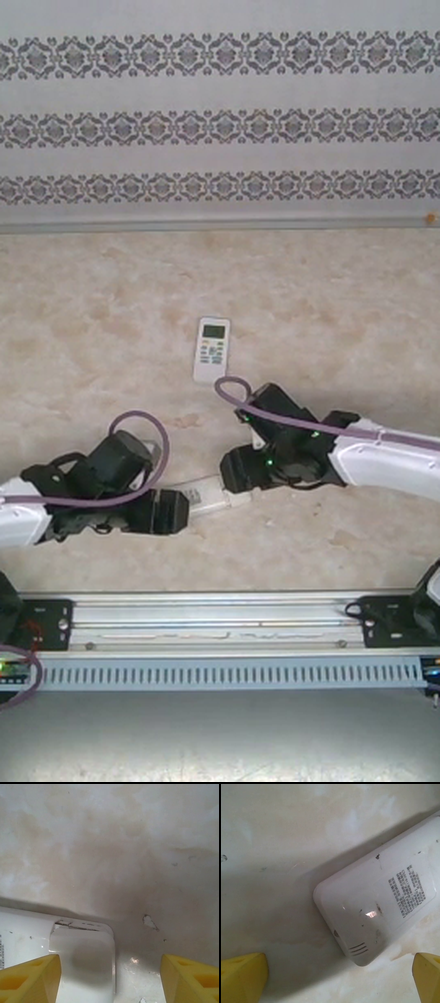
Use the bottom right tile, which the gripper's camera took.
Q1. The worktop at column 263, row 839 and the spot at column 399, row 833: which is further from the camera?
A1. The spot at column 399, row 833.

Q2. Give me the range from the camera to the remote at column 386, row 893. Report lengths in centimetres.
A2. 9.6 cm.

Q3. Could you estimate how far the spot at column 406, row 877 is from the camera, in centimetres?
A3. 10.0 cm.

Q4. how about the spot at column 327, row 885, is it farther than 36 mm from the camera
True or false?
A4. True.

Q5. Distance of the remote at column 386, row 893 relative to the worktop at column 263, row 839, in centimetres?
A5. 6.8 cm.

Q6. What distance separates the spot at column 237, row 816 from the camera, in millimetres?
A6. 82 mm.

